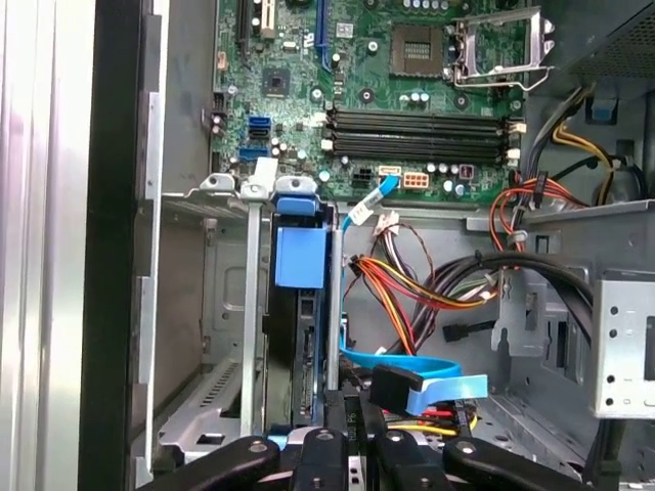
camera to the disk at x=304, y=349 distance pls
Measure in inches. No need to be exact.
7 in.
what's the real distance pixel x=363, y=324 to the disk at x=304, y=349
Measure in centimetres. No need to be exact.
16 cm or so.
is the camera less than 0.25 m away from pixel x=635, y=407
Yes.
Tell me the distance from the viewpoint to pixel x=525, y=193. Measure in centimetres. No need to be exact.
31 cm, roughly.
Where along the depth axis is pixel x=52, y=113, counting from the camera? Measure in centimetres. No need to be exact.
Roughly 33 cm from the viewpoint.
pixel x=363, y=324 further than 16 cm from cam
Yes.
